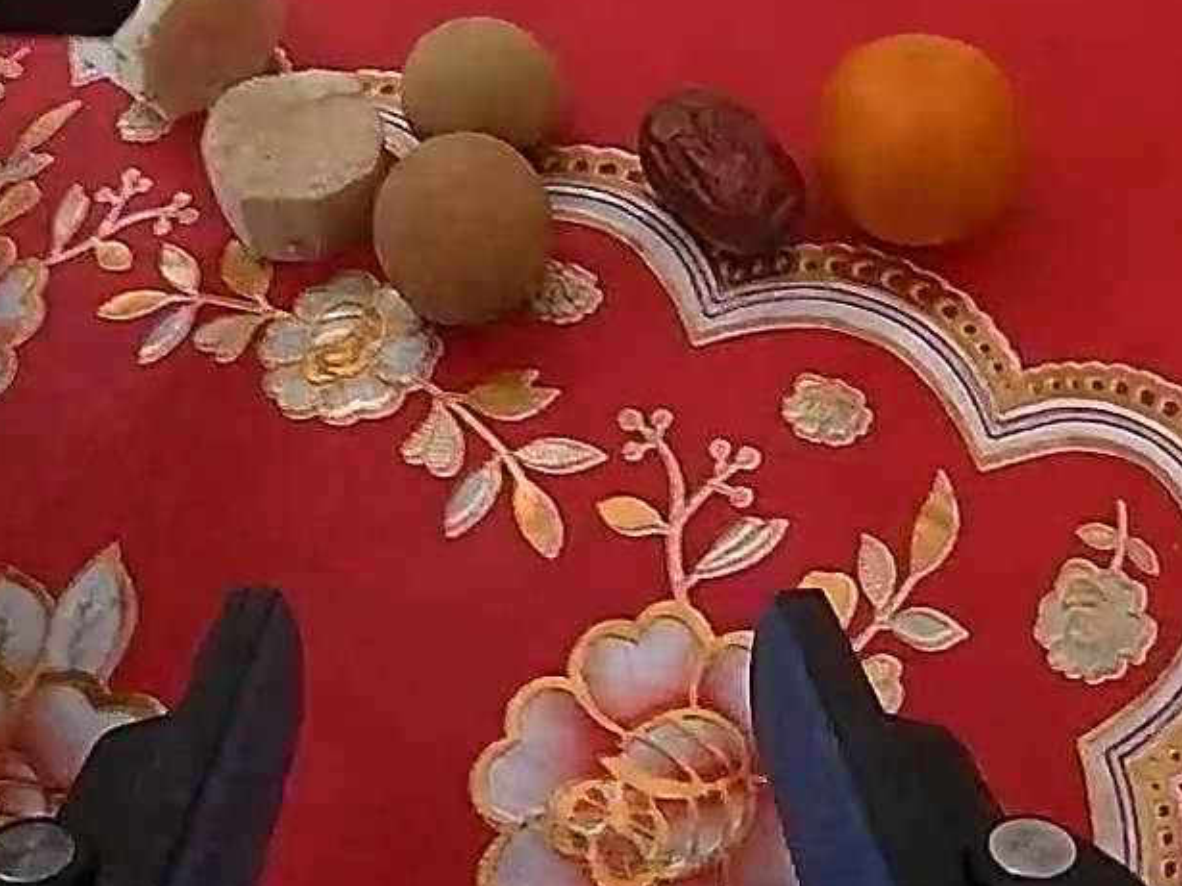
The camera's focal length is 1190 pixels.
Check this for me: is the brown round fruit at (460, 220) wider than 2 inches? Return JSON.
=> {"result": false}
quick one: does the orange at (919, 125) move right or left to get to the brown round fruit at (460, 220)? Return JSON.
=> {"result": "left"}
